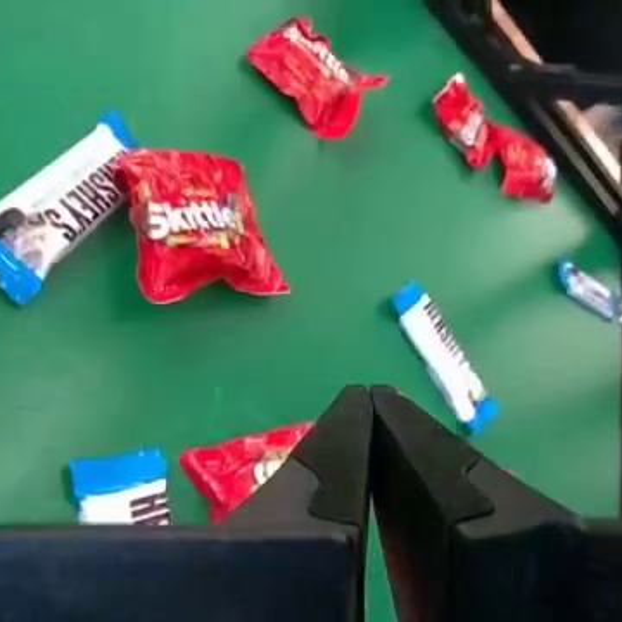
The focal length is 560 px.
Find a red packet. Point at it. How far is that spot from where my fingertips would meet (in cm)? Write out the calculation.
Where the fingertips would meet: at (373, 413), depth ≈ 11.0 cm
Red packet: at (289, 54), depth ≈ 32.8 cm
Ahead = object depth - fingertip depth = 32.8 - 11.0 = 21.8 cm
Right of the fingertips ≈ -2.9 cm
Down from the fingertips ≈ -17.3 cm
Total distance = √(ahead² + right² + down²) = √(21.8² + (-2.9)² + (-17.3)²) = 28.0 cm
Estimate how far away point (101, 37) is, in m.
0.259
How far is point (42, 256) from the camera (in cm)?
20.0
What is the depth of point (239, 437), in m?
0.230
